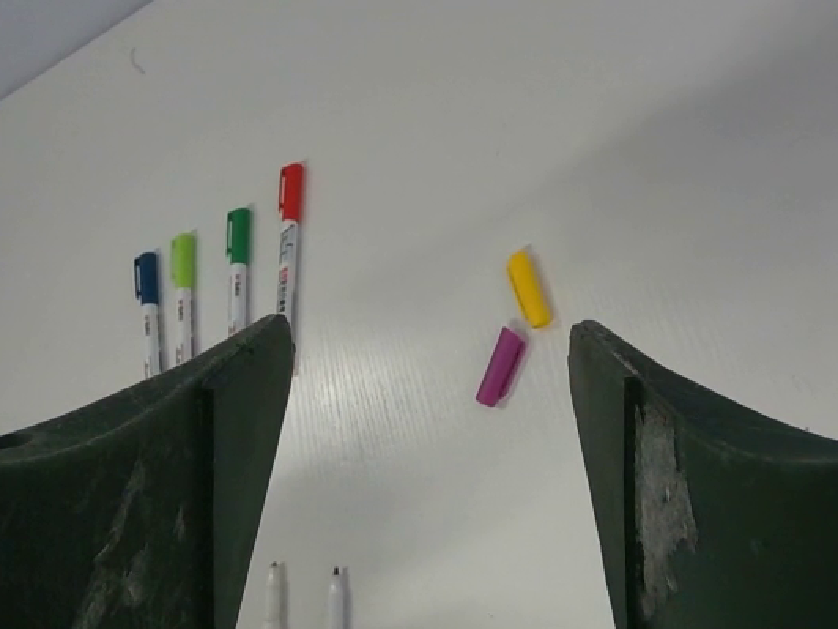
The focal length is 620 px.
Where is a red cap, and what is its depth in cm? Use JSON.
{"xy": [290, 189], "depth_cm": 41.7}
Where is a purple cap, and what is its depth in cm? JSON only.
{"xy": [507, 352], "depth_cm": 32.6}
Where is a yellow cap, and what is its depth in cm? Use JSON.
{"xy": [528, 289], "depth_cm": 33.1}
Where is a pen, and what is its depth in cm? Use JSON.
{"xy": [147, 265], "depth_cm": 45.4}
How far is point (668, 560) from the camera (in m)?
0.083
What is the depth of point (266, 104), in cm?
45.8
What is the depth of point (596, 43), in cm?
36.2
